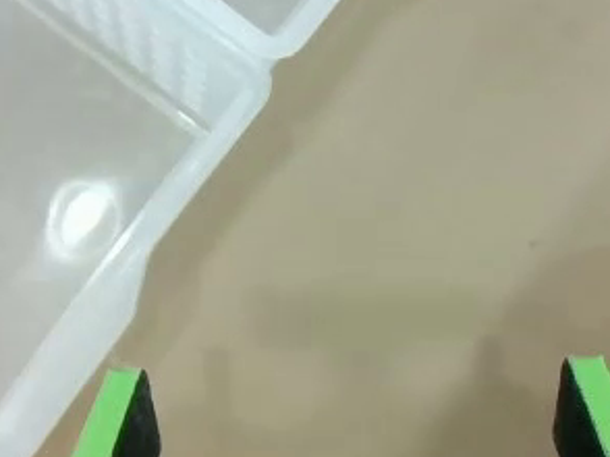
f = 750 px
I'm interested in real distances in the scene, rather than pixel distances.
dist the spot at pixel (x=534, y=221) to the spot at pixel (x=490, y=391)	65 mm
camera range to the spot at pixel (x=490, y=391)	265 mm
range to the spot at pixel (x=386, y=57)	268 mm
